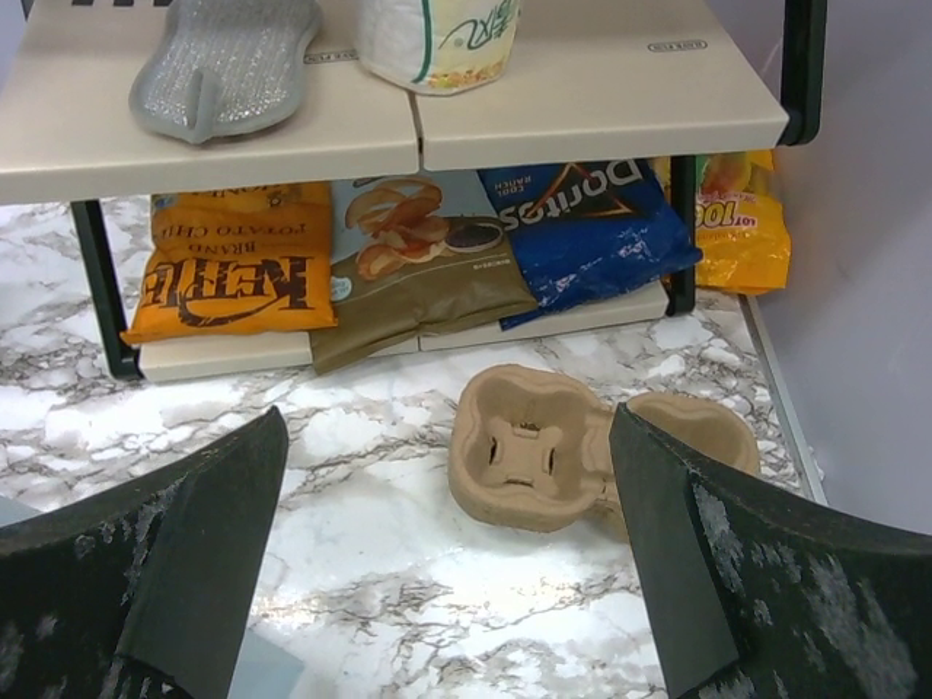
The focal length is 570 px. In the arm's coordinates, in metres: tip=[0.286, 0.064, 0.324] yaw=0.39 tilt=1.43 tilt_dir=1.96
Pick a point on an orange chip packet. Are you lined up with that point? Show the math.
Orange chip packet: pixel (238, 265)
Where the gripper would land, going straight down: (441, 608)
Error right in the picture ≈ -0.175 m
Error up in the picture ≈ 0.250 m
Picture right, in the arm's axes = (cos(yaw), sin(yaw)) = (cos(0.39), sin(0.39)) = (0.925, 0.380)
Picture up, in the arm's axes = (-sin(yaw), cos(yaw)) = (-0.380, 0.925)
Move = error right × picture right + error up × picture up = -0.175 × (0.925, 0.380) + 0.250 × (-0.380, 0.925) = (-0.257, 0.165) m
Goal = tip + move = (0.286, 0.064) + (-0.257, 0.165) = (0.029, 0.229) m
Length of the move = √((-0.257)² + 0.165²) = 0.305 m
Lined up (within 0.02 m)? 0.305 ≥ 0.02, so no
